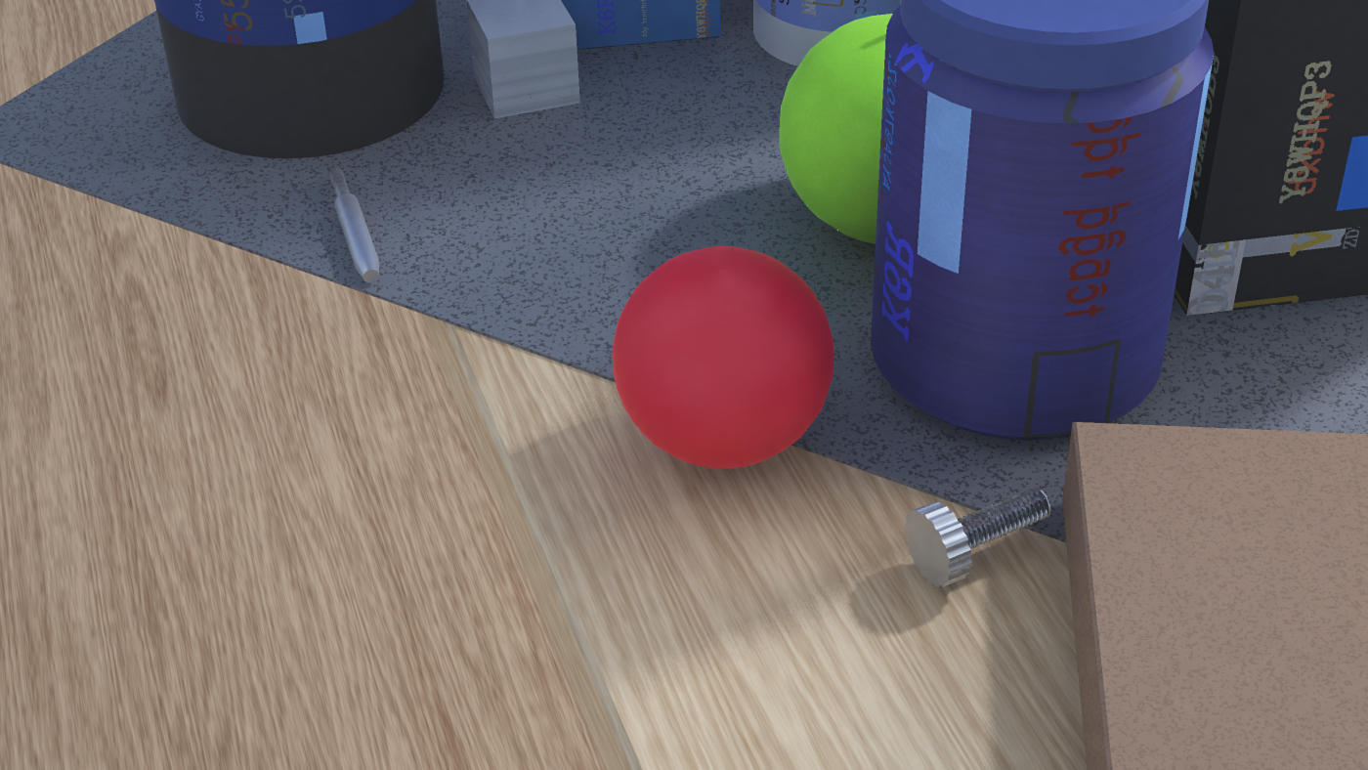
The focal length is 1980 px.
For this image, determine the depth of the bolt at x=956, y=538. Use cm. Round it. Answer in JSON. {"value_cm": 46}
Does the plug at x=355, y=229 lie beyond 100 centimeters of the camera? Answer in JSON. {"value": false}
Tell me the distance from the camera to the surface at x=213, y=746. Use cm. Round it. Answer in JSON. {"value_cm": 167}
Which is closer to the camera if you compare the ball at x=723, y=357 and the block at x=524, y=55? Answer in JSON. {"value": "ball"}
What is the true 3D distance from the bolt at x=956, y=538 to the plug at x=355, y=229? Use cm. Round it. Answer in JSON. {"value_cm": 22}
